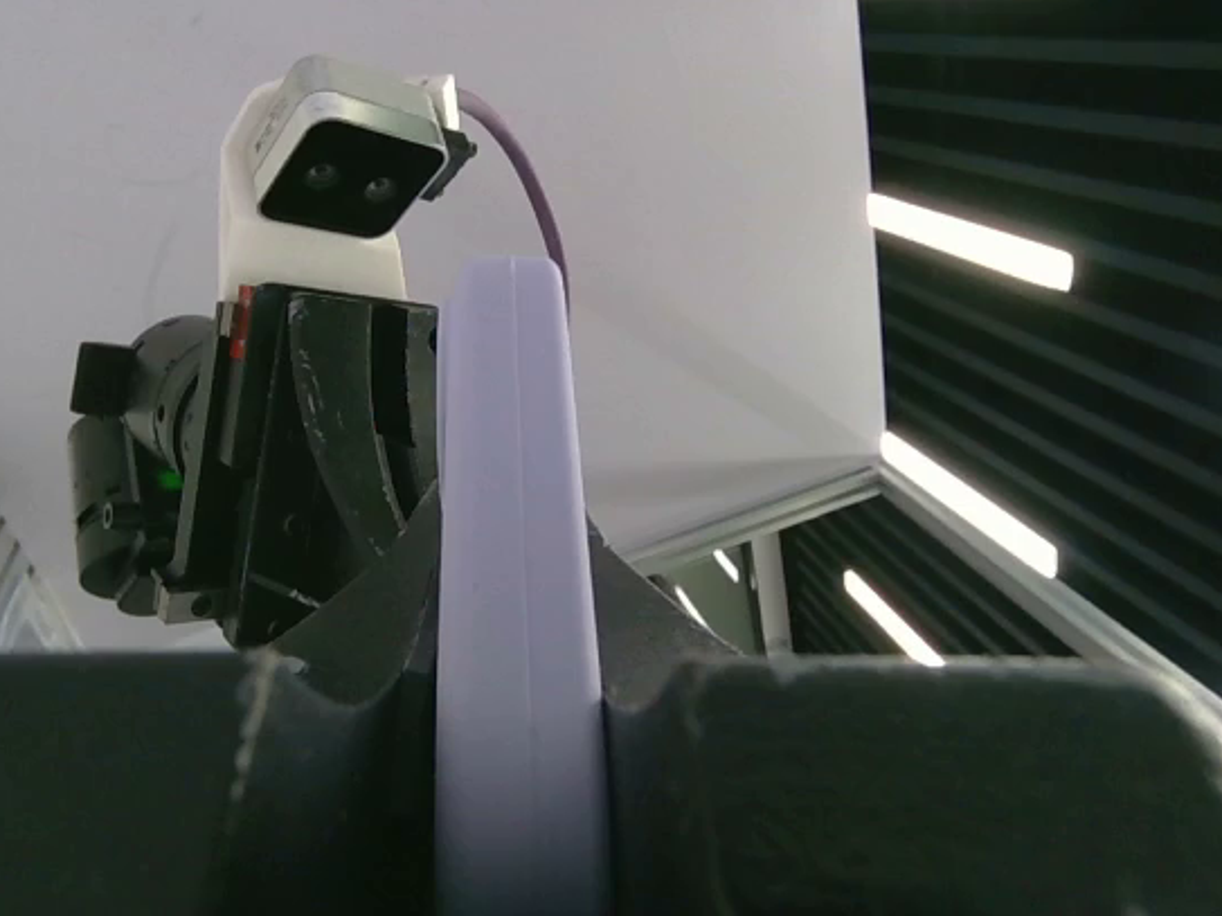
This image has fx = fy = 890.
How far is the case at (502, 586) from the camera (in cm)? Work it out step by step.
Real size ≈ 1.4 cm
Opposite edges: (439, 586), (592, 586)
Size in pixels = 592 − 439 = 153 px
Distance = focal length × real size / size in pixels = 890 × 1.4 / 153 = 8.1 cm
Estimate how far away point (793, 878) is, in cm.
3.0
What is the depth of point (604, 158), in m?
0.794
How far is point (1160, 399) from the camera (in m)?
1.871
